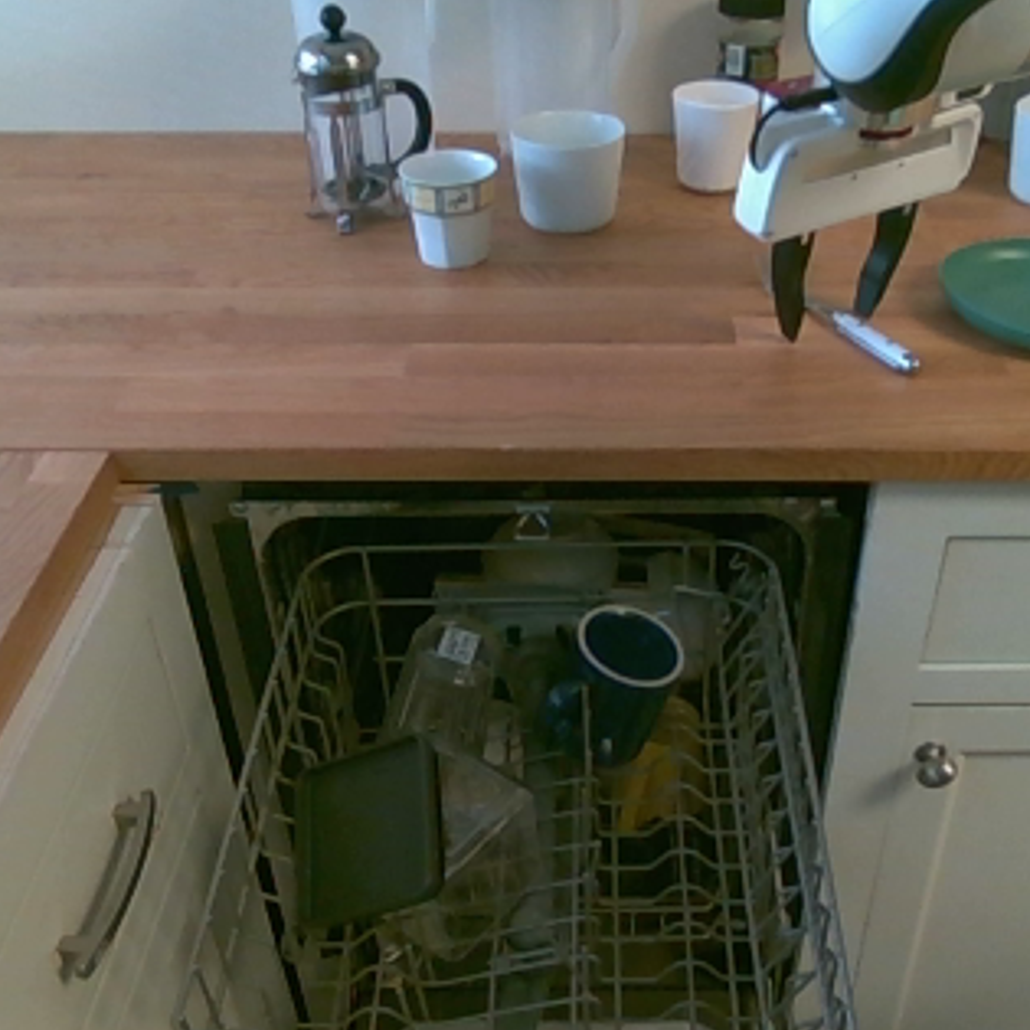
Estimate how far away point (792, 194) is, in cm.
87.2
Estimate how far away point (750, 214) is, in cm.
87.9
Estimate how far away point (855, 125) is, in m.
0.865
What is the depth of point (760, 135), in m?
0.844
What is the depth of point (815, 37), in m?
0.727
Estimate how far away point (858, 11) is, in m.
0.696
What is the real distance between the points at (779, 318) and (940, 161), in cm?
15.7
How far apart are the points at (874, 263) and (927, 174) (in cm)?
8.1
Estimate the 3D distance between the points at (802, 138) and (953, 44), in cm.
16.1
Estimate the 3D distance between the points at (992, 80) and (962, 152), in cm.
19.2
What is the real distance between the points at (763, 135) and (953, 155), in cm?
17.6
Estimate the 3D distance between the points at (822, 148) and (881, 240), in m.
0.139
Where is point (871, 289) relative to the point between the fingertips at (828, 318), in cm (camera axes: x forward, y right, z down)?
0.6, 3.4, -2.4
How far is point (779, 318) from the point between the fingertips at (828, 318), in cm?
5.1
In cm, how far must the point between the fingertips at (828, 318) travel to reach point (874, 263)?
5.4
